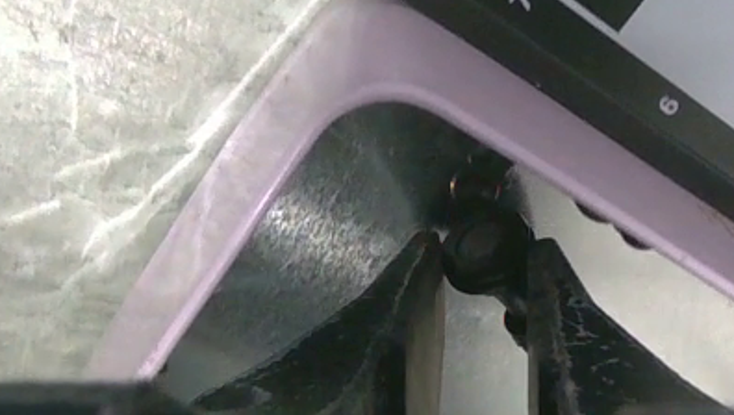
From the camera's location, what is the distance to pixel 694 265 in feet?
0.336

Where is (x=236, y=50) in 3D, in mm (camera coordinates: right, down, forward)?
(-22, -27, 141)

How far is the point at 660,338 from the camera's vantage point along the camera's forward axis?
16.8 cm

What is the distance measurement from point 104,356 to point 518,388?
0.082 metres

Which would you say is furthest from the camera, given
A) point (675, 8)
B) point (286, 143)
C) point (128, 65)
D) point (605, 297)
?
point (605, 297)

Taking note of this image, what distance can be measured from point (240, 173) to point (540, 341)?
0.161 feet

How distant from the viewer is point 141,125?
0.147 metres

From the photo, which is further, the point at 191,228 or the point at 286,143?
the point at 191,228

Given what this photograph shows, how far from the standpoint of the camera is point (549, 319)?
0.326ft

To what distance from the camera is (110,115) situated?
14.6 cm

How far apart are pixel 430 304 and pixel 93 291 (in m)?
0.081

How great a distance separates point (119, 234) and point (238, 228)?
0.064 m

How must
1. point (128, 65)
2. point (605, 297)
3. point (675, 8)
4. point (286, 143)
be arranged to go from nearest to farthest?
point (286, 143) → point (675, 8) → point (128, 65) → point (605, 297)

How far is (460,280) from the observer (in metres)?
0.145

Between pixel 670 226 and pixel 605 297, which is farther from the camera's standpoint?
pixel 605 297

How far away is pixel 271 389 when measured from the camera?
8.2cm

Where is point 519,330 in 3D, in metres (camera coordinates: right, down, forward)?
(0.030, 0.024, 0.157)

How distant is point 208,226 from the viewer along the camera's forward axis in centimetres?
11.7

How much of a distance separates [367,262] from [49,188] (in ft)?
0.187

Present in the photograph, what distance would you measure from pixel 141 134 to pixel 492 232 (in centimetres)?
6.3

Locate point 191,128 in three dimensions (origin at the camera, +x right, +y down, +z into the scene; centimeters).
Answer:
(-3.0, -1.4, 14.8)

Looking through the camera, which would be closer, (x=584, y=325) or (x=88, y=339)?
(x=584, y=325)

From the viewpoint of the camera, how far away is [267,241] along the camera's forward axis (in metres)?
0.153
